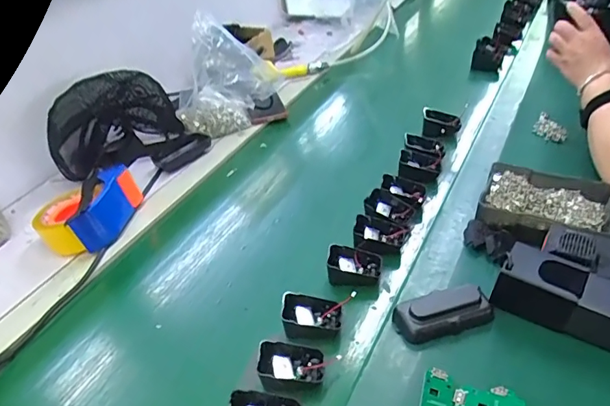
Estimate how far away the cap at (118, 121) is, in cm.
84.5
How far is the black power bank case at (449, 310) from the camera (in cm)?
52.4
